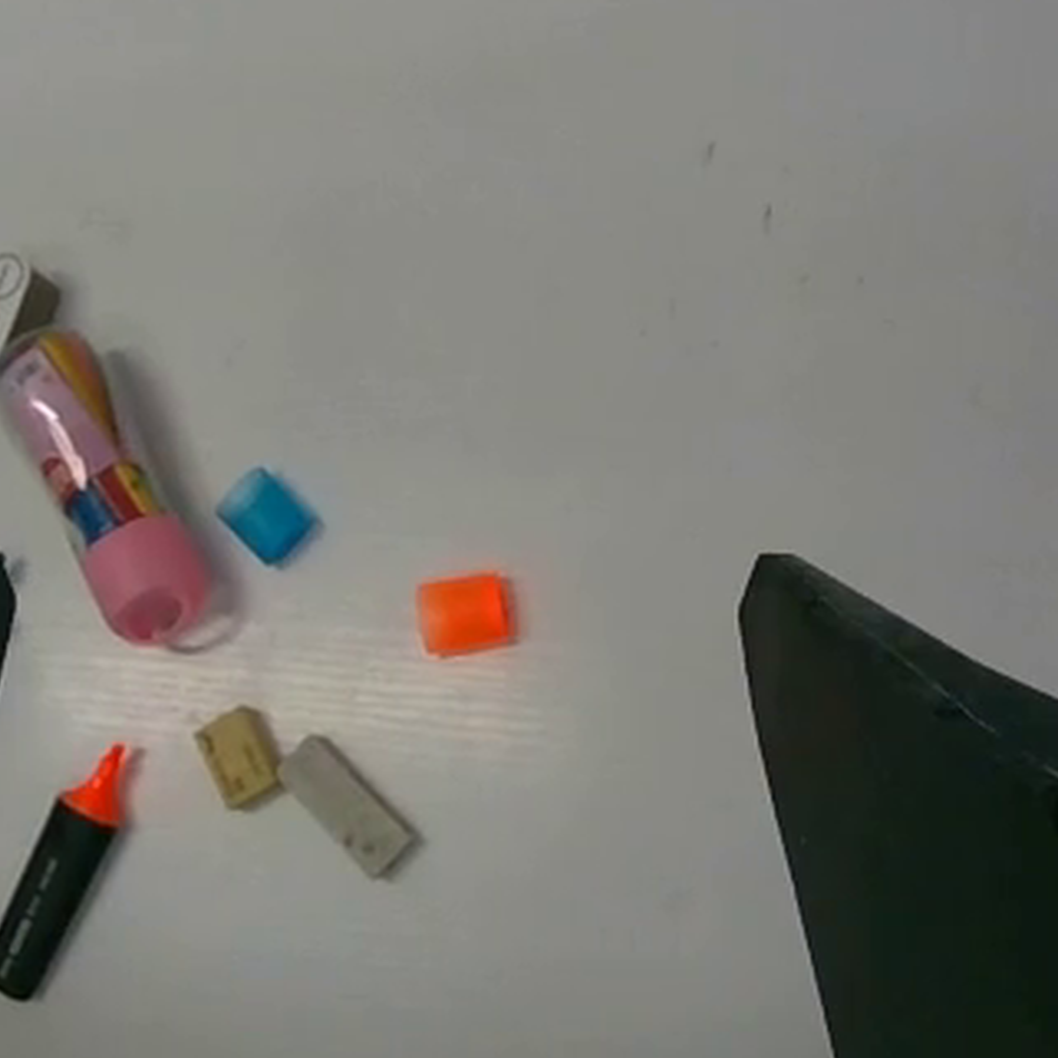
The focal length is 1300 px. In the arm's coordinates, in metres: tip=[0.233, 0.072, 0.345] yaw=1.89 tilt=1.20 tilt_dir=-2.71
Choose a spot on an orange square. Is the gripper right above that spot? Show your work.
Orange square: at (463, 614)
Going straight down, the gripper lands at: (672, 752)
Offset right in the image ≈ -0.071 m
Offset up in the image ≈ 0.049 m
Image right, in the arm's axes = (cos(yaw), sin(yaw)) = (cos(1.89), sin(1.89)) = (-0.314, 0.949)
Image up, in the arm's axes = (-sin(yaw), cos(yaw)) = (-0.949, -0.314)
Move = offset right * image right + offset up * image up = -0.071 * (-0.314, 0.949) + 0.049 * (-0.949, -0.314) = (-0.024, -0.083) m
Target = tip + move = (0.233, 0.072) + (-0.024, -0.083) = (0.209, -0.011) m
Length of the move = sqrt((-0.024)^2 + (-0.083)^2) = 0.086 m
Lined up (within 0.02 m)? 0.086 >= 0.02, so no
